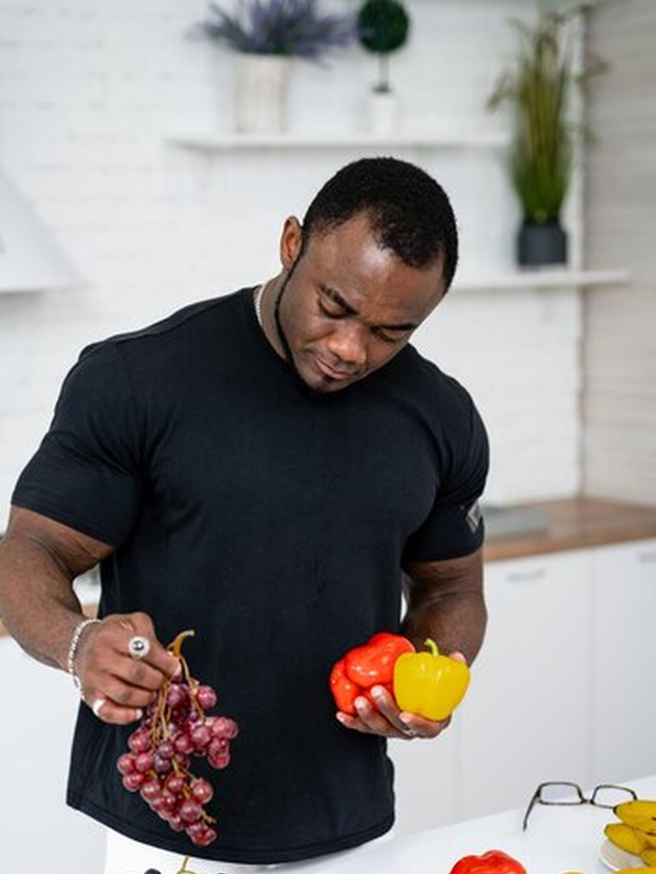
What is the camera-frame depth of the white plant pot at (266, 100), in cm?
409.4
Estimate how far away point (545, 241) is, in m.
4.660
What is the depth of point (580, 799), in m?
2.380
